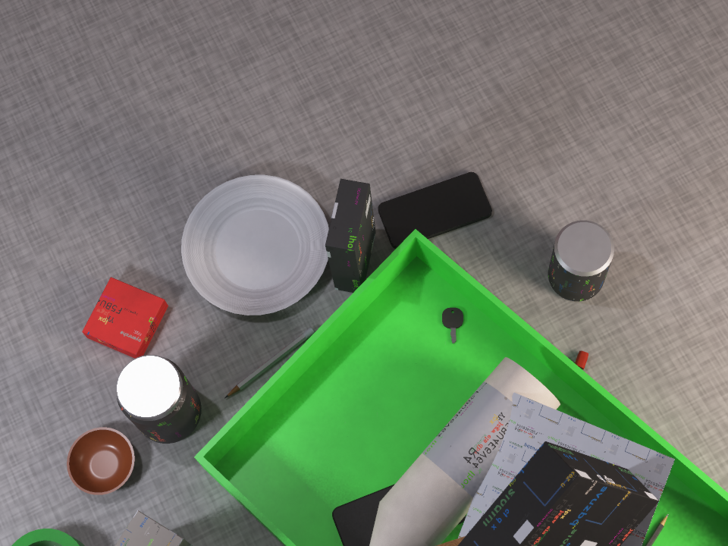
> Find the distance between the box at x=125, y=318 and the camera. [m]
1.76
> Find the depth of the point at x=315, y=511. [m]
1.69
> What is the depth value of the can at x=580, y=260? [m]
1.67
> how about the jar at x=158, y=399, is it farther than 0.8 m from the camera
Yes
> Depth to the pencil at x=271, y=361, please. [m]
1.75
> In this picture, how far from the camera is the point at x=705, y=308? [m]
1.75
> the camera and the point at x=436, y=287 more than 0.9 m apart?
Yes
